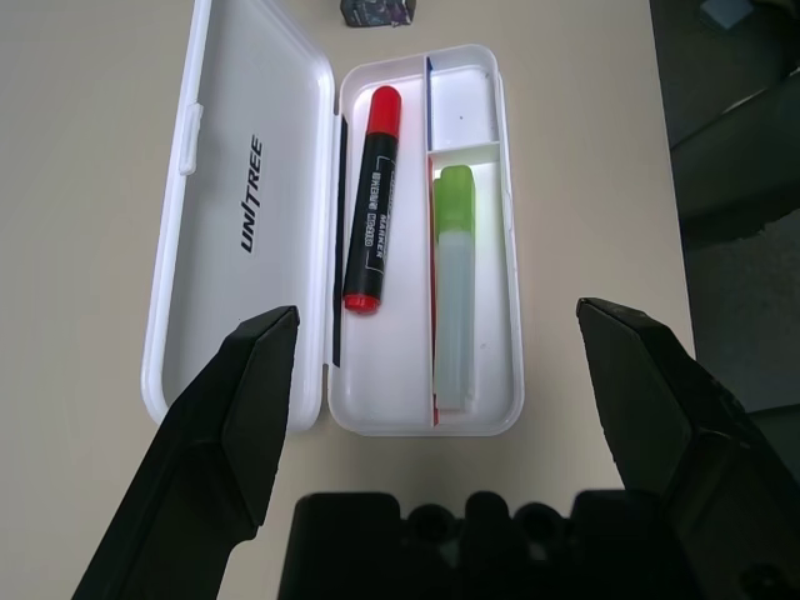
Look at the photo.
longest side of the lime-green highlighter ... 0.111 metres
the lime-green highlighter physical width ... 0.017 metres
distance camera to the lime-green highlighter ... 0.216 metres
